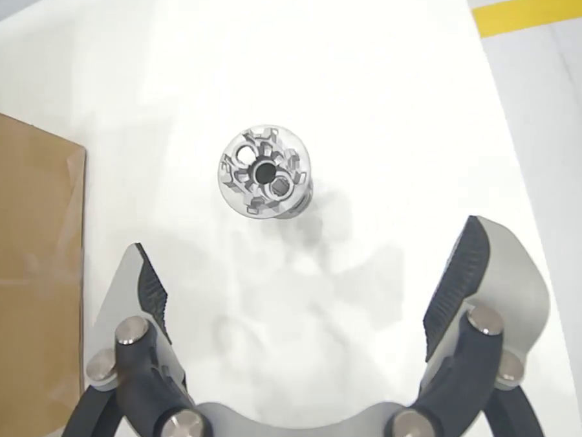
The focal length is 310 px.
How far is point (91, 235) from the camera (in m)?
0.270
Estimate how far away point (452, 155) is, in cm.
22.3
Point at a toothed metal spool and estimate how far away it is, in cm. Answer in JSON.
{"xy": [264, 173], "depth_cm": 19.2}
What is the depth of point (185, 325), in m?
0.245
